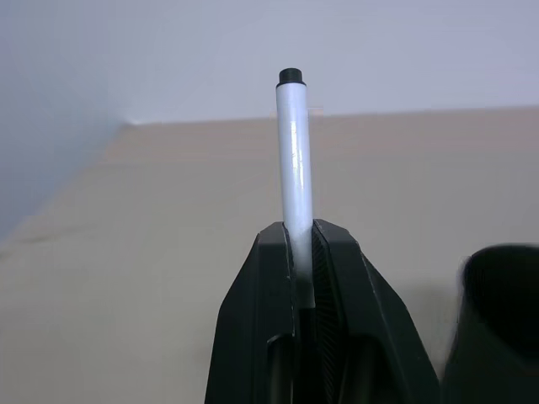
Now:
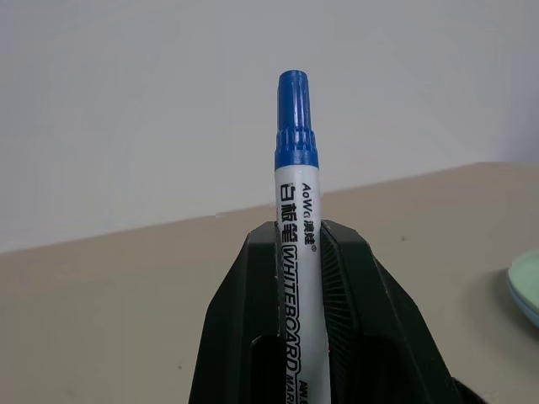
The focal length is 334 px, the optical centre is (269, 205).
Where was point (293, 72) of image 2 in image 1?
moved
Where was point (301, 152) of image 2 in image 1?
moved
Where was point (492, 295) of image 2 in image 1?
out of view
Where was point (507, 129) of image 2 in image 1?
out of view
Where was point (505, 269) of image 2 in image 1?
out of view
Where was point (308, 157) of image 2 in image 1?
moved
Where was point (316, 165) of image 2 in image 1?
moved
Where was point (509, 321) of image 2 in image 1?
out of view
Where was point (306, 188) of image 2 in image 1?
moved
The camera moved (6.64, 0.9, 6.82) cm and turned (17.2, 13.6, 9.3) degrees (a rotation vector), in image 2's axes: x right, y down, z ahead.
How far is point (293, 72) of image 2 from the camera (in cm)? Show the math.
Match in image 1: it moved, so can't triangulate
Depth by eye ≈ 10.7 cm
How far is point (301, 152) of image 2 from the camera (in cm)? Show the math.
Match in image 1: it moved, so can't triangulate
Depth by eye ≈ 9.9 cm
